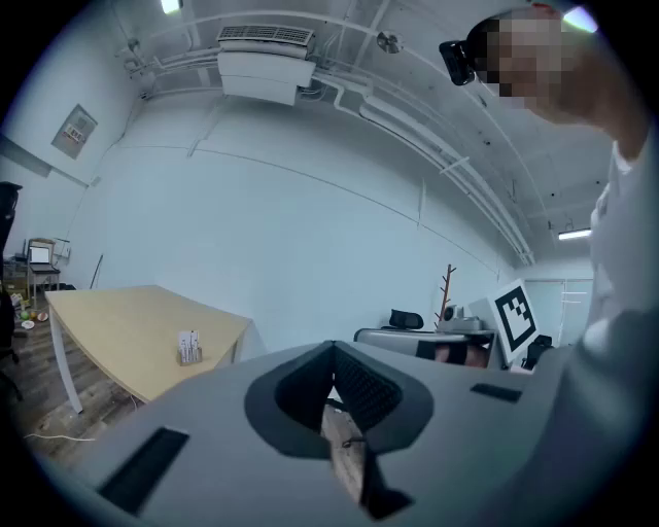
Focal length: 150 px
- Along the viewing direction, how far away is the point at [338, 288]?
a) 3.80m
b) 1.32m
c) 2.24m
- b
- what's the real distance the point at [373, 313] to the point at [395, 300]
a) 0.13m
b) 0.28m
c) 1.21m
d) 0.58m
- b
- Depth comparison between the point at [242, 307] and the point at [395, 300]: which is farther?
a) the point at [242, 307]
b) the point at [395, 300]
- b
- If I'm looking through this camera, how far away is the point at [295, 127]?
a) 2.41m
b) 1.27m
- b
